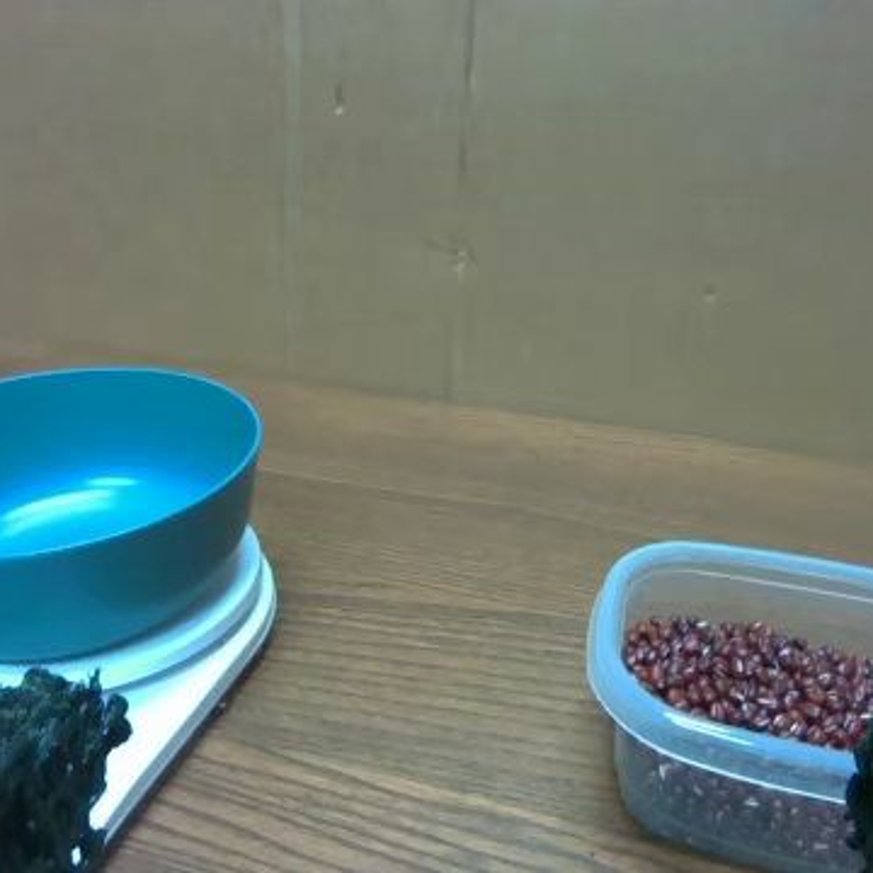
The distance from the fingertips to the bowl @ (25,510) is 14 in.
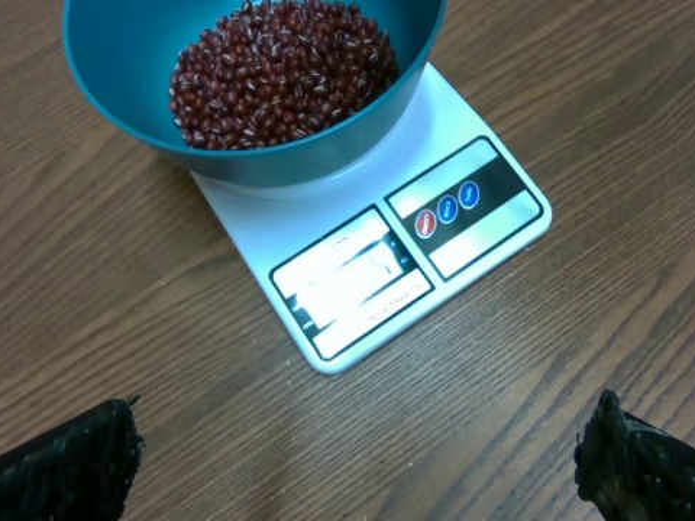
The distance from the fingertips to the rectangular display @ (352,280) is 6 in.
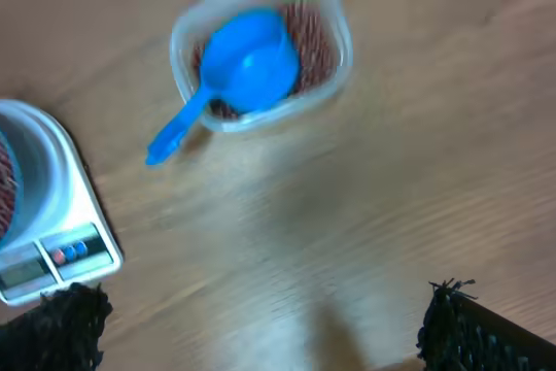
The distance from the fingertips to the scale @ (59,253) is 15 in.
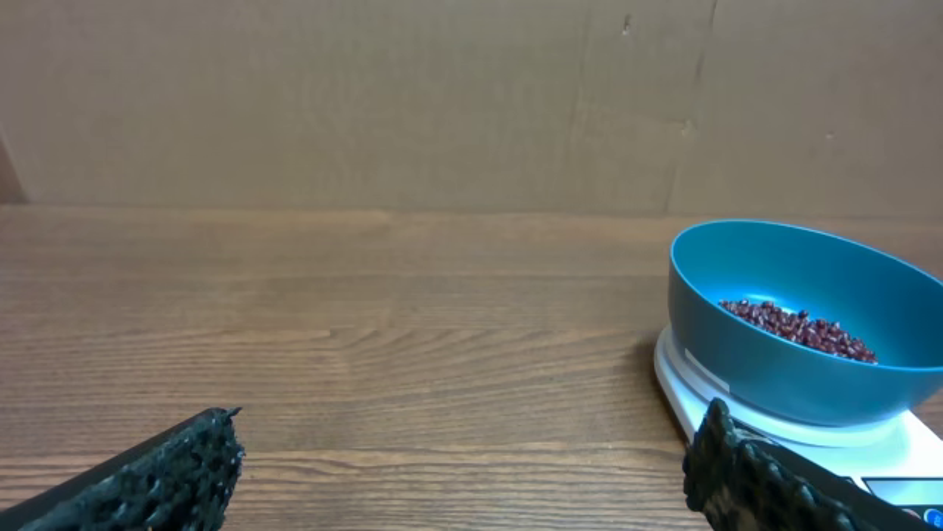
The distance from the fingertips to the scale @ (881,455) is 12 in.
